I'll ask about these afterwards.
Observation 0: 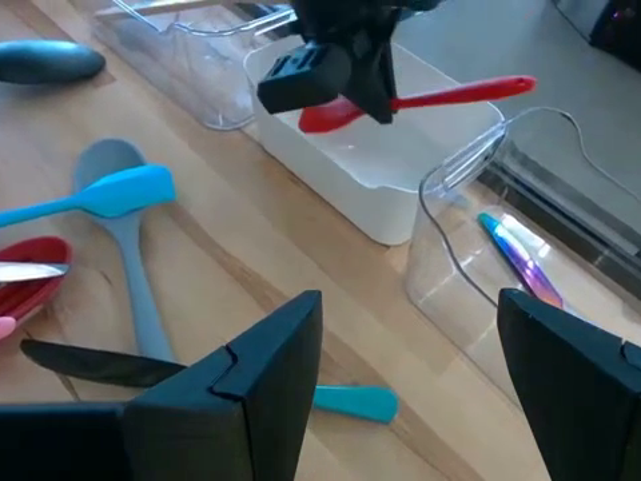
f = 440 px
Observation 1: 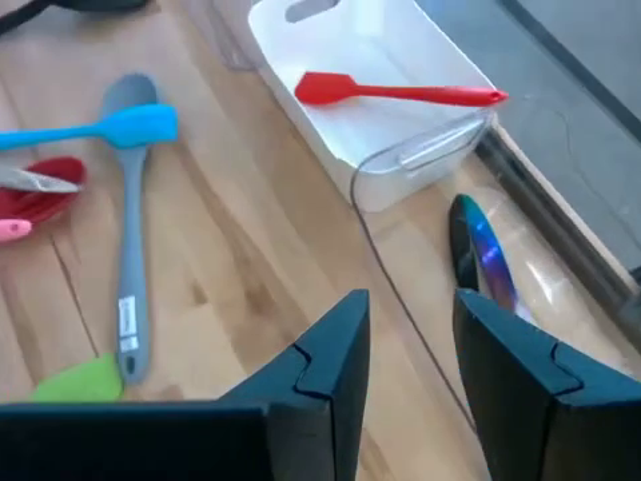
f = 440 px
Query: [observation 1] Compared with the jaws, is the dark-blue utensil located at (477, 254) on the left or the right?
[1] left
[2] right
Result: 2
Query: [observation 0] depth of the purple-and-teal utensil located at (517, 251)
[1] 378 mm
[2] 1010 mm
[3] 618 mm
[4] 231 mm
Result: 1
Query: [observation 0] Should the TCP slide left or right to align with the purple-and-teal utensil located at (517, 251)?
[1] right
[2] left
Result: 1
